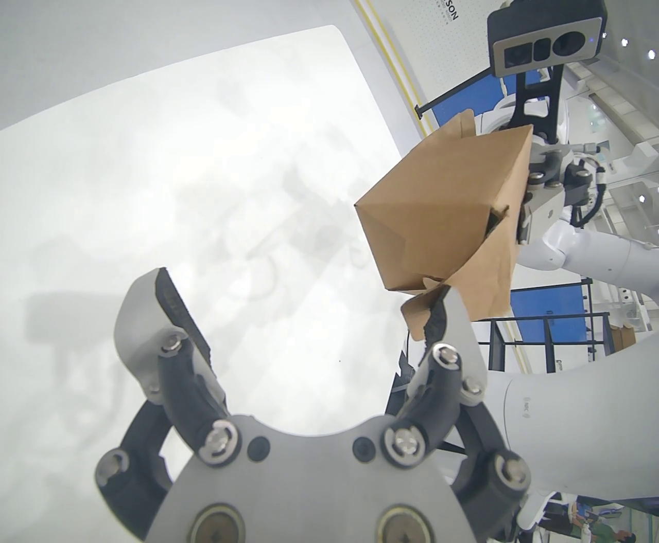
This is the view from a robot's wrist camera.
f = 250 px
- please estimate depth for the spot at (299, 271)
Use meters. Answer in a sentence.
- Looking through the camera, the spot at (299, 271) is about 0.347 m away.
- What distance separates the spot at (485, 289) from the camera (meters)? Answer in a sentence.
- From the viewpoint of this photo, the spot at (485, 289) is 0.130 m away.
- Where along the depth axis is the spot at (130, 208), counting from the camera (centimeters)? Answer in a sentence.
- In camera coordinates, the spot at (130, 208) has a depth of 21.1 cm.
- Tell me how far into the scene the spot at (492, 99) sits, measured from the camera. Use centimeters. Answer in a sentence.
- Measured from the camera, the spot at (492, 99) is 226.2 cm away.
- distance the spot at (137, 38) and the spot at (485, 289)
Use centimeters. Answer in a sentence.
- The straight-line distance between the spot at (137, 38) and the spot at (485, 289) is 130.0 cm.
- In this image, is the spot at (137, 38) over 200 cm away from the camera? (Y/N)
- N
